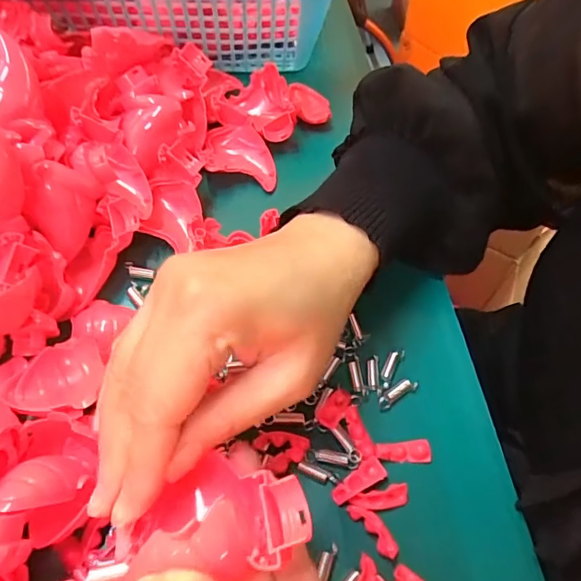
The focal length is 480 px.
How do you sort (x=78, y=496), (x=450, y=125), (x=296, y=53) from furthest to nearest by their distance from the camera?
(x=296, y=53)
(x=450, y=125)
(x=78, y=496)

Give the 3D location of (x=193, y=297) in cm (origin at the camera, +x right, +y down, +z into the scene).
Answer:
(-3.3, 0.2, 16.7)

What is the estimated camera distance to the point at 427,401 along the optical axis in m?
0.272

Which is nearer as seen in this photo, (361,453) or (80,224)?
(361,453)

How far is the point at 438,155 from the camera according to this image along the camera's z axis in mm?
269

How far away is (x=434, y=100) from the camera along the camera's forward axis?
0.265 metres

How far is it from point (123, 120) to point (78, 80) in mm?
35

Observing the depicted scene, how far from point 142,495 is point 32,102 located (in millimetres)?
244

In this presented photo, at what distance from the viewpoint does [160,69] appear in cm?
35.5

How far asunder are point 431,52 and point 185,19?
0.707 m

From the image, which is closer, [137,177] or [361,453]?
[361,453]

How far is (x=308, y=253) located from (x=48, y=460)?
15.3 centimetres

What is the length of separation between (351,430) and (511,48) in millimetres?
234

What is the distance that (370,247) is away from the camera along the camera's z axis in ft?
0.743

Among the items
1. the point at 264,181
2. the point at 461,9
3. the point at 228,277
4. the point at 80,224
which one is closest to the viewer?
the point at 228,277

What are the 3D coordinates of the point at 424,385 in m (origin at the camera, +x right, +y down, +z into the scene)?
(0.076, 0.054, 0.275)

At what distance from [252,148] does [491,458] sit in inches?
10.35

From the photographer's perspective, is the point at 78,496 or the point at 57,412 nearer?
the point at 78,496

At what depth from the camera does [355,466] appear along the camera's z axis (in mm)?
253

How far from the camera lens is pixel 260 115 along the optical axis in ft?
1.275

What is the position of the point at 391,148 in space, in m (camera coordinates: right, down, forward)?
(0.057, -0.080, 0.273)

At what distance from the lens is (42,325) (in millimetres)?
261

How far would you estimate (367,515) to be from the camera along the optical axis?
0.242 metres
